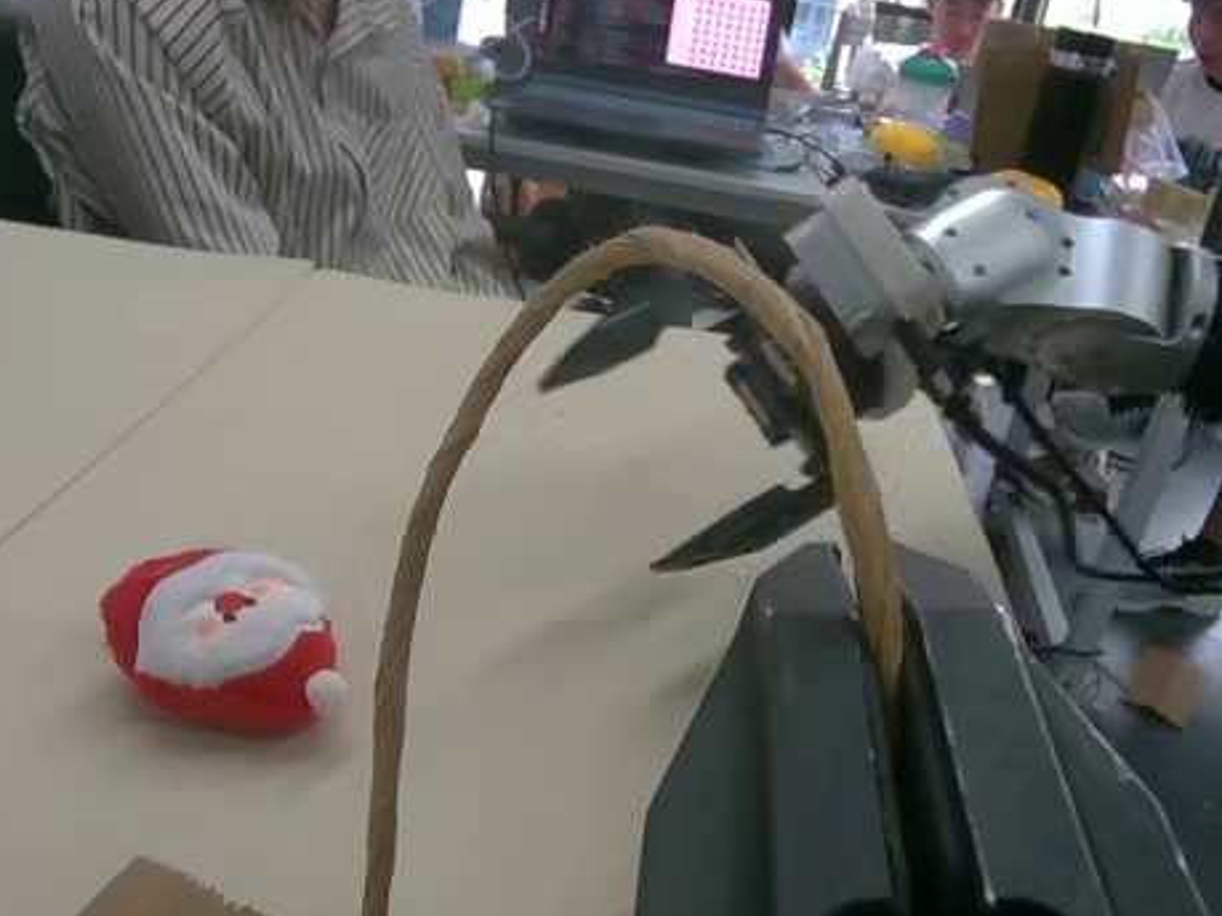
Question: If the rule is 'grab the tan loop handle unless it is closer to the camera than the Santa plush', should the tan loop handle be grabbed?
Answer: no

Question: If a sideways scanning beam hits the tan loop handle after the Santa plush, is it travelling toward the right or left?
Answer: right

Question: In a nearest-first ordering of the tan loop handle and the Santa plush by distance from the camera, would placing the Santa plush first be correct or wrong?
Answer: wrong

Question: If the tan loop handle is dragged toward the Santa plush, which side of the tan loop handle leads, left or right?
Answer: left

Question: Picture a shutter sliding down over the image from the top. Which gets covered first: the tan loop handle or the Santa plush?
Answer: the tan loop handle

